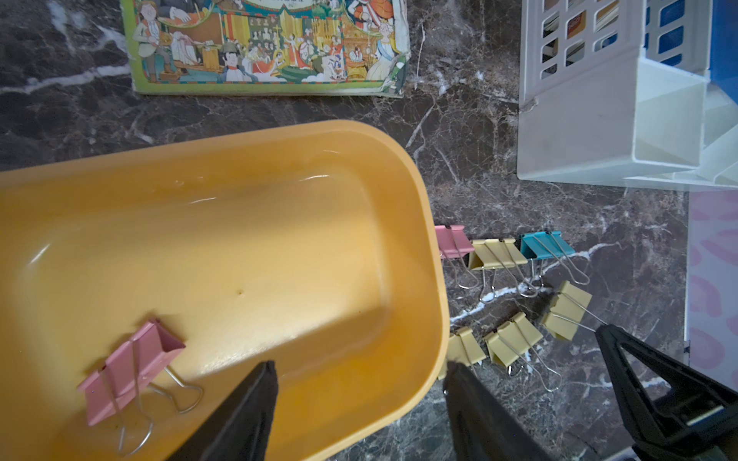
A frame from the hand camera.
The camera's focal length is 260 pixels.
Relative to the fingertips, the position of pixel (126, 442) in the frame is lower.
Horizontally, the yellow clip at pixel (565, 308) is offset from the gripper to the right.
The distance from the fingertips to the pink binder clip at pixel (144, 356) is 13.8cm.
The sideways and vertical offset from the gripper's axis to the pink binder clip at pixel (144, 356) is 12.5cm to the left and 4.1cm down.
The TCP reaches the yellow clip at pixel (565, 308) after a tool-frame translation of 21.8cm to the right, 10.6cm down and 14.7cm forward.
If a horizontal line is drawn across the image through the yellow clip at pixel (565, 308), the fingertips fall below it.
